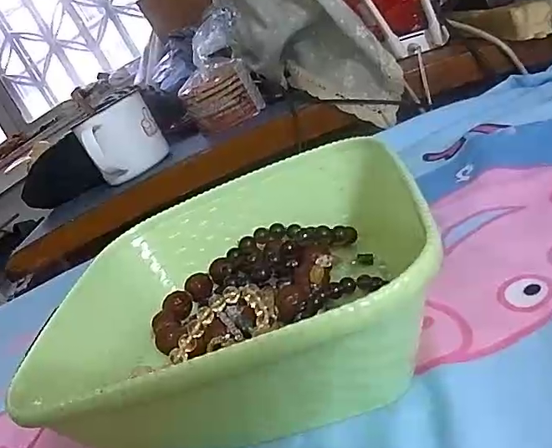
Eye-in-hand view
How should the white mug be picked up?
By its handle, keeping it upright.
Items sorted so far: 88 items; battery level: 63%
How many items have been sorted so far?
So far, 88 items have been sorted.
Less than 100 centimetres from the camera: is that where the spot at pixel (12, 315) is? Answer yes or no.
yes
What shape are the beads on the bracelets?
The beads are round, like little balls.
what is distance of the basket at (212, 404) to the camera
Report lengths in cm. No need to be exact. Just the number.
15
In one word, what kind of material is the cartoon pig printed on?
Fabric
